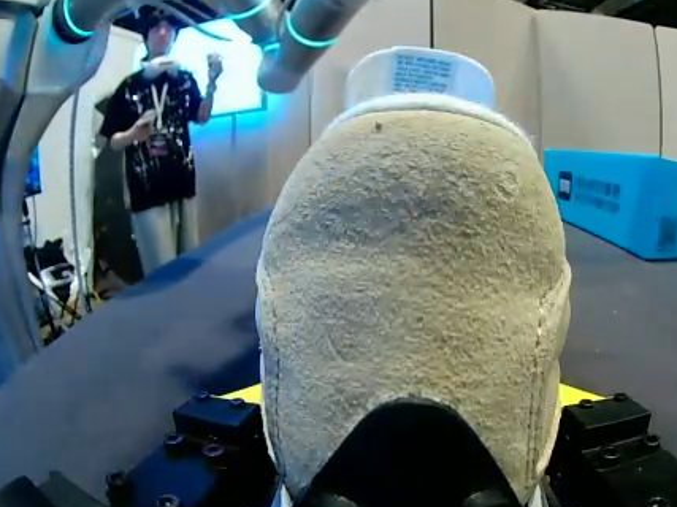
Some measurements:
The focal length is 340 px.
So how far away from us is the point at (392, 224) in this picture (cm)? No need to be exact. 7 cm
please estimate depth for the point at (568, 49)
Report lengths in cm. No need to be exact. 135 cm
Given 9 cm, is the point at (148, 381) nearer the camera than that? No
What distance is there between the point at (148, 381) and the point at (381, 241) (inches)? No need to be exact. 8 in
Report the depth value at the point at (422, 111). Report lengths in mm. 68 mm
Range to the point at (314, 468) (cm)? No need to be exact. 6 cm
